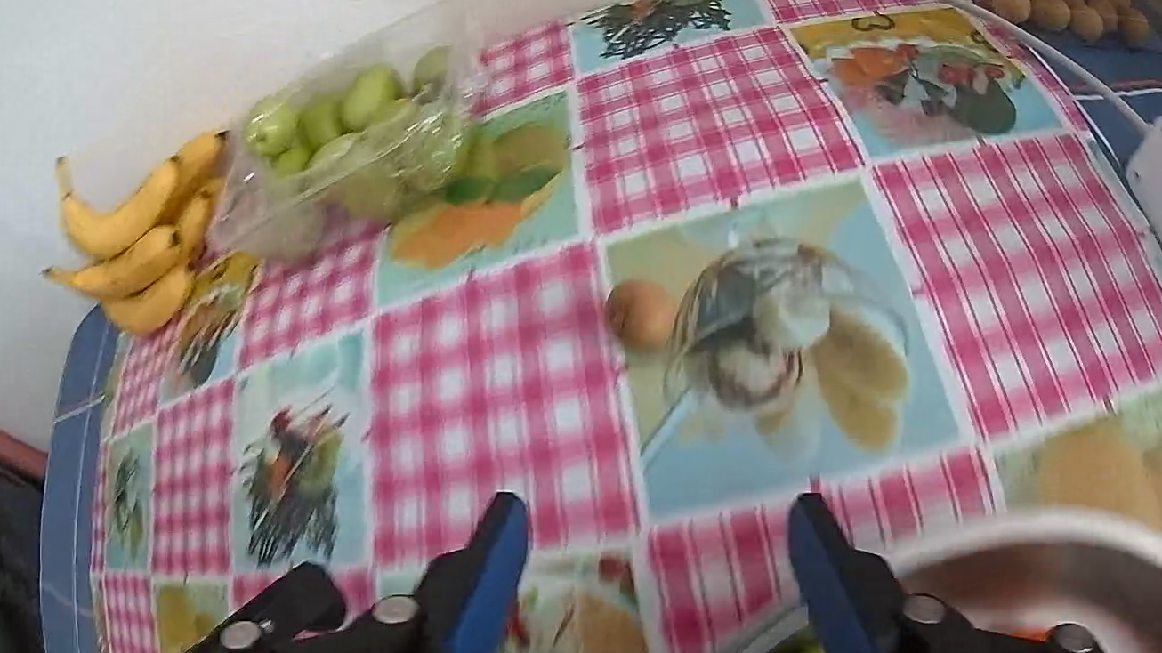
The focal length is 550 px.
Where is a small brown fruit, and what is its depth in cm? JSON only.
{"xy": [643, 308], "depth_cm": 19.2}
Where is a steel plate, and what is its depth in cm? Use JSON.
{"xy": [1101, 539], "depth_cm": 11.6}
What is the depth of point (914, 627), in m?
0.069
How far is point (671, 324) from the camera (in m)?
0.196
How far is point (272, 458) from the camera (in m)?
0.241
